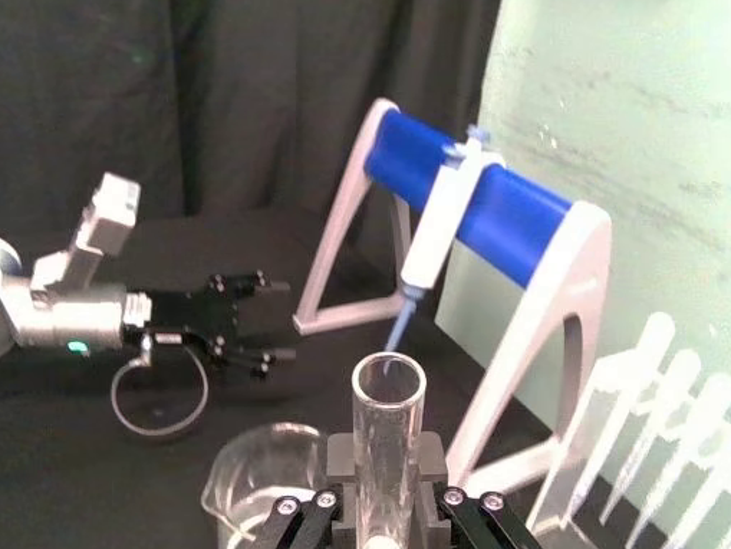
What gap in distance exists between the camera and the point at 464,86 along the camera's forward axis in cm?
91.7

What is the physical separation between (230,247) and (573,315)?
548mm

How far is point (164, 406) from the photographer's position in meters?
0.548

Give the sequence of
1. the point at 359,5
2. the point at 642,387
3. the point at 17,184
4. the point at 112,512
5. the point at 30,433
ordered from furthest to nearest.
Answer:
the point at 359,5, the point at 17,184, the point at 30,433, the point at 112,512, the point at 642,387

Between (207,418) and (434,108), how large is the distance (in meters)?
0.629

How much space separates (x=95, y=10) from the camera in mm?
692

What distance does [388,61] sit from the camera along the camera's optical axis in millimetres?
902

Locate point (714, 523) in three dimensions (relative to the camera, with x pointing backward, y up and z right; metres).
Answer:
(-0.718, -0.311, 0.435)

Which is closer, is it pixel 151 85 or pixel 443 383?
pixel 443 383

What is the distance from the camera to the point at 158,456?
0.498 meters

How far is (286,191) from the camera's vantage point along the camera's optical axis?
97.1 cm

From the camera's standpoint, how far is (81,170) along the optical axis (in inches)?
30.88

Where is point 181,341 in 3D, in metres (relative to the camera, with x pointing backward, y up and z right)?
(-0.488, -0.058, -0.161)

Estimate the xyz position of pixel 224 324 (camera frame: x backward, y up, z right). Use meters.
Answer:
(-0.498, -0.044, -0.125)

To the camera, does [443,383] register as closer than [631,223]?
Yes

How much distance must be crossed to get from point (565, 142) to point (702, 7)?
23.8 cm

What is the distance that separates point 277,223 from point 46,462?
0.533 metres

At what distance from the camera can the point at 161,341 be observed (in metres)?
0.482

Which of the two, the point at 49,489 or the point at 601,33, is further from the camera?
the point at 601,33

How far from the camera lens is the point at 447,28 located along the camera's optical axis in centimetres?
87.8

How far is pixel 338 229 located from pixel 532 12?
1.729ft

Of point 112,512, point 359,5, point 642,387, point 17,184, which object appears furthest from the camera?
point 359,5

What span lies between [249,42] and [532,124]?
457 mm
